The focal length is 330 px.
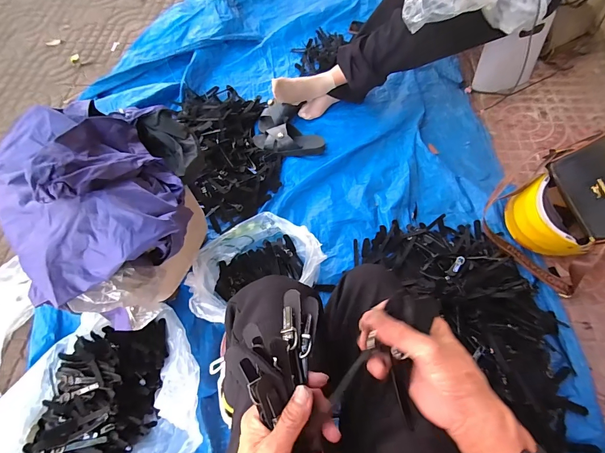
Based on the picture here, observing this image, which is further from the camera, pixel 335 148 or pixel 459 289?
pixel 335 148

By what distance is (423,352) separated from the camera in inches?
10.87

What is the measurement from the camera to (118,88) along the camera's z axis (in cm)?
126.0

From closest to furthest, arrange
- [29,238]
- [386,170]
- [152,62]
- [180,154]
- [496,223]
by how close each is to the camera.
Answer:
[29,238], [180,154], [496,223], [386,170], [152,62]

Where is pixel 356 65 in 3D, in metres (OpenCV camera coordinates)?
(0.162, -0.484, 1.008)

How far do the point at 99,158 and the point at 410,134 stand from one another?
87.5 cm

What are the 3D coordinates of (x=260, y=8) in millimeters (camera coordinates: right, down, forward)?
(-183, -955, 1469)

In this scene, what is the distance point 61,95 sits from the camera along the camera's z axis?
1292 mm

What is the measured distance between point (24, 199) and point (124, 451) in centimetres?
53.9

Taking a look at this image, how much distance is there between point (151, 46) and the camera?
1.35 meters

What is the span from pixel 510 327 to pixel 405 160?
20.90 inches

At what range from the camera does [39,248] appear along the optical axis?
52.1cm

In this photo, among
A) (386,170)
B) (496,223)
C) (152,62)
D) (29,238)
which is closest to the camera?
(29,238)

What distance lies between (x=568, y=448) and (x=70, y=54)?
200.6cm

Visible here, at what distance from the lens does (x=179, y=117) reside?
105.2cm

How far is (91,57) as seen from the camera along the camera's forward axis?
1370 mm

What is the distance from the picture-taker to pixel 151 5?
5.062 feet

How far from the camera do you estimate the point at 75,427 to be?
0.63 meters

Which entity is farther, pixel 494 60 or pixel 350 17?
pixel 350 17

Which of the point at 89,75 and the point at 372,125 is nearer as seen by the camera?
the point at 372,125

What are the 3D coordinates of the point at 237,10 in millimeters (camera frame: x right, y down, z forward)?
(-271, -903, 1401)

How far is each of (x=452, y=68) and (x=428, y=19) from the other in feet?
1.41

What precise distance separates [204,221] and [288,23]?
100.0 cm
